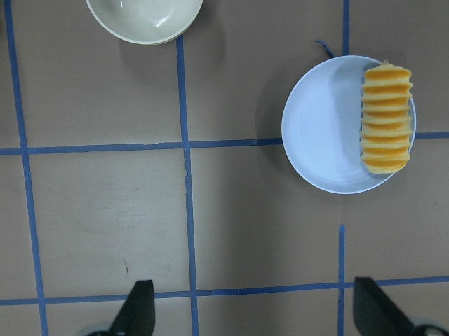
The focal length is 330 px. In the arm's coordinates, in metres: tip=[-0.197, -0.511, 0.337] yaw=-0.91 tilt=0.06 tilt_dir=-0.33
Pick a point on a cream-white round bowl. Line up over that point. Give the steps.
Cream-white round bowl: pixel (137, 21)
Where the gripper would land: (225, 188)
Error right in the picture ≈ -0.119 m
Error up in the picture ≈ 0.243 m
Picture right, in the arm's axes = (cos(yaw), sin(yaw)) = (cos(-0.91), sin(-0.91)) = (0.614, -0.790)
Picture up, in the arm's axes = (-sin(yaw), cos(yaw)) = (0.790, 0.614)
Move = error right * picture right + error up * picture up = -0.119 * (0.614, -0.790) + 0.243 * (0.790, 0.614) = (0.119, 0.243) m
New position = tip + move = (-0.197, -0.511) + (0.119, 0.243) = (-0.078, -0.268) m
Length of the move = sqrt(0.119^2 + 0.243^2) = 0.271 m
Lined up already (within 0.02 m)? 0.271 >= 0.02, so no
